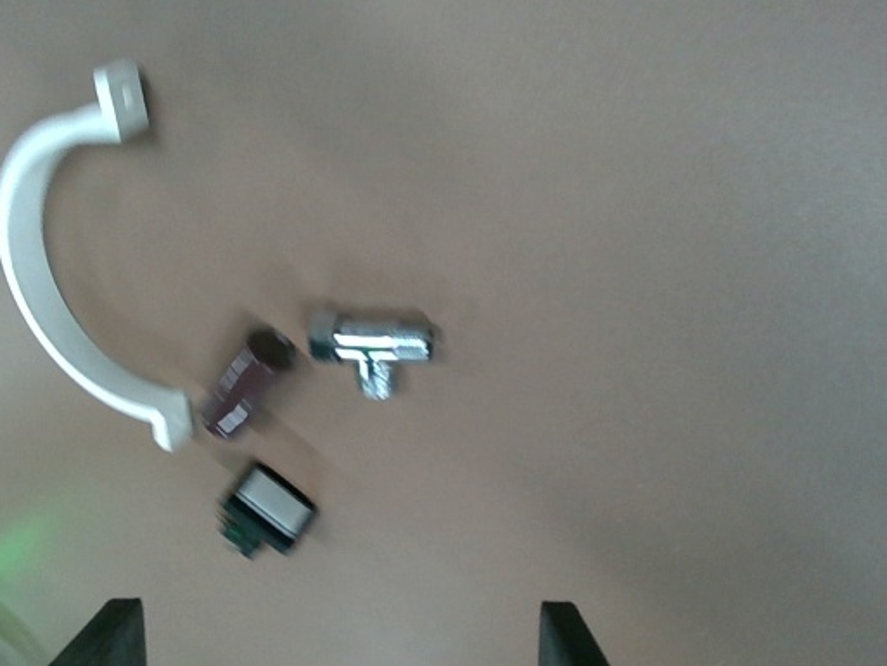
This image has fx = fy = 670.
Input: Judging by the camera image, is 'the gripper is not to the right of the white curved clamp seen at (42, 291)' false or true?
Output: False
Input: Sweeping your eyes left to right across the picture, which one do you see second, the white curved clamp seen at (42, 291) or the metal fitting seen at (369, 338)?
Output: The metal fitting
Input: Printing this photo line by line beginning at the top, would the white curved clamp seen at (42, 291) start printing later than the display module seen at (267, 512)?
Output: No
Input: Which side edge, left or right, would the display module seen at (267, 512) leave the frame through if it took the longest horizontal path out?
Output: Right
